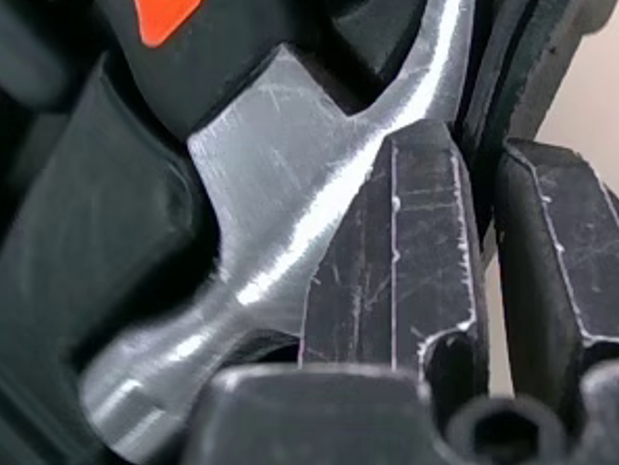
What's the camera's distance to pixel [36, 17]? approximately 6.0 in
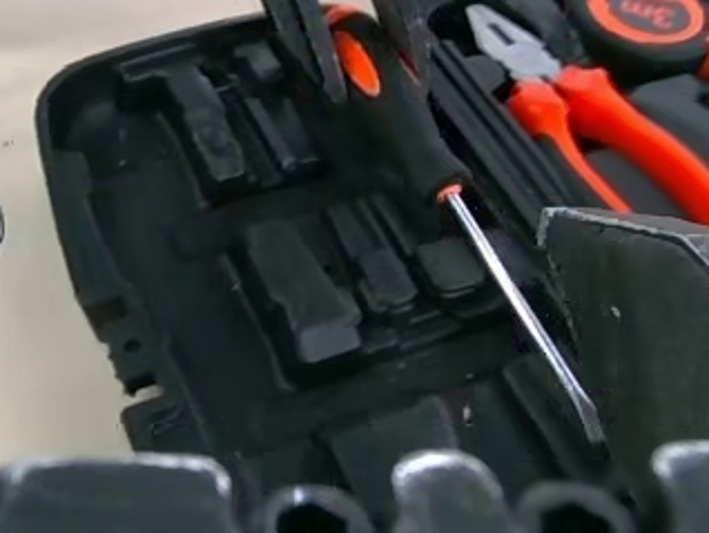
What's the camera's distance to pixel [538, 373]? approximately 10.7 in
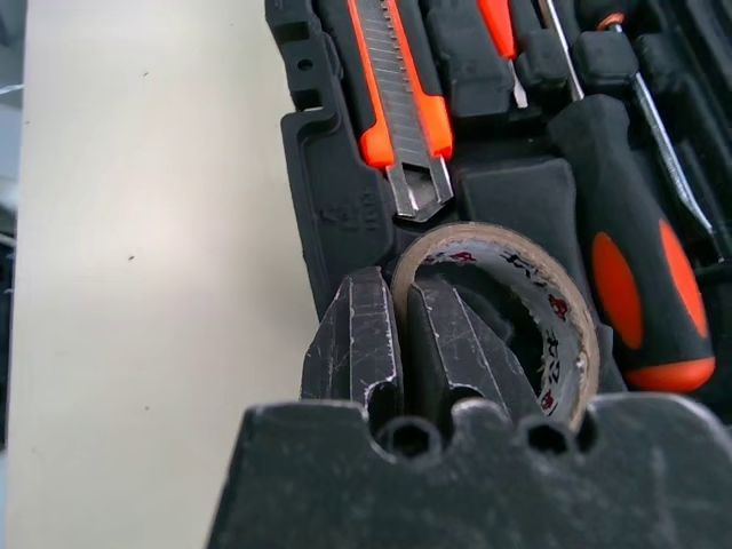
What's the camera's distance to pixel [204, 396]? approximately 5.2 in
